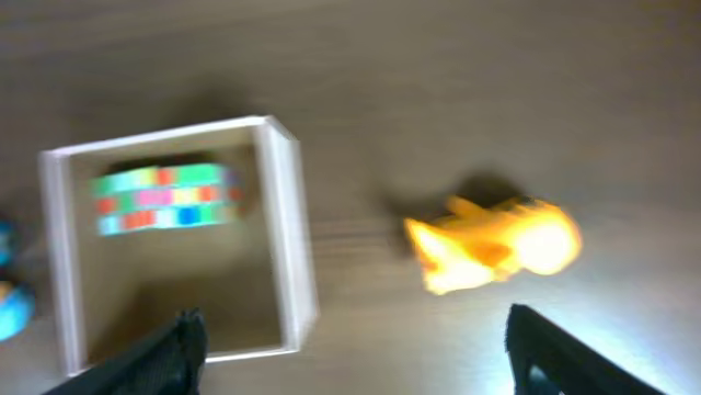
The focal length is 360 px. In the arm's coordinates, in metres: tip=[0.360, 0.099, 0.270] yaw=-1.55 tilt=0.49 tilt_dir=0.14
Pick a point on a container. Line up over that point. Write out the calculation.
Container: at (230, 269)
Going straight down, the gripper lands at: (365, 246)
Gap right in the picture ≈ -0.146 m
Gap up in the picture ≈ -0.027 m
Picture right, in the arm's axes = (cos(yaw), sin(yaw)) = (cos(-1.55), sin(-1.55)) = (0.021, -1.000)
Picture up, in the arm's axes = (-sin(yaw), cos(yaw)) = (1.000, 0.021)
Move = gap right · picture right + gap up · picture up = -0.146 · (0.021, -1.000) + (-0.027) · (1.000, 0.021) = (-0.030, 0.145) m
Target = tip + move = (0.360, 0.099) + (-0.030, 0.145) = (0.330, 0.244) m
Distance to move = √((-0.030)² + 0.145²) = 0.148 m
Lined up before moving (within 0.02 m)? 0.148 ≥ 0.02, so no
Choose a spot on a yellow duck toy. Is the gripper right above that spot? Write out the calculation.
Yellow duck toy: at (480, 243)
Going straight down, the gripper lands at: (365, 246)
Gap right in the picture ≈ 0.100 m
Gap up in the picture ≈ 0.008 m
Picture right, in the arm's axes = (cos(yaw), sin(yaw)) = (cos(-1.55), sin(-1.55)) = (0.021, -1.000)
Picture up, in the arm's axes = (-sin(yaw), cos(yaw)) = (1.000, 0.021)
Move = gap right · picture right + gap up · picture up = 0.100 · (0.021, -1.000) + 0.008 · (1.000, 0.021) = (0.010, -0.100) m
Target = tip + move = (0.360, 0.099) + (0.010, -0.100) = (0.370, -0.001) m
Distance to move = √(0.010² + (-0.100)²) = 0.100 m
Lined up (within 0.02 m)? 0.100 ≥ 0.02, so no
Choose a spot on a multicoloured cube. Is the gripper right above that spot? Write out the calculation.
Multicoloured cube: at (179, 196)
Going straight down, the gripper lands at: (365, 246)
Gap right in the picture ≈ -0.173 m
Gap up in the picture ≈ 0.048 m
Picture right, in the arm's axes = (cos(yaw), sin(yaw)) = (cos(-1.55), sin(-1.55)) = (0.021, -1.000)
Picture up, in the arm's axes = (-sin(yaw), cos(yaw)) = (1.000, 0.021)
Move = gap right · picture right + gap up · picture up = -0.173 · (0.021, -1.000) + 0.048 · (1.000, 0.021) = (0.044, 0.174) m
Target = tip + move = (0.360, 0.099) + (0.044, 0.174) = (0.404, 0.273) m
Distance to move = √(0.044² + 0.174²) = 0.179 m
Lined up (within 0.02 m)? 0.179 ≥ 0.02, so no
